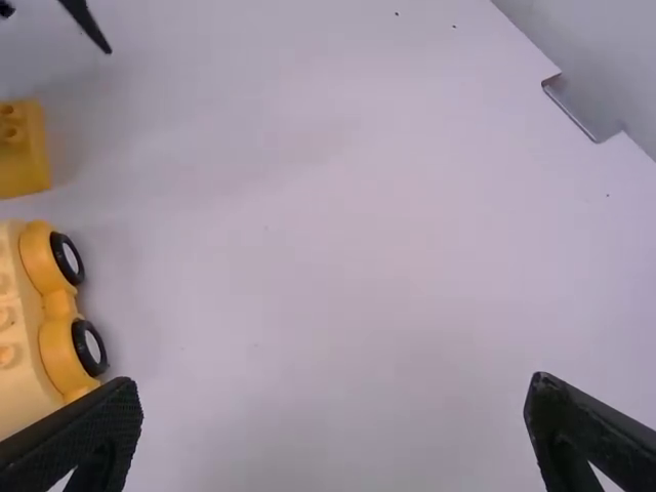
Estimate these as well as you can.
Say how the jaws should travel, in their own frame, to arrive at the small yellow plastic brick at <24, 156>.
16.6 cm to the left, 2.5 cm up, 14.4 cm forward

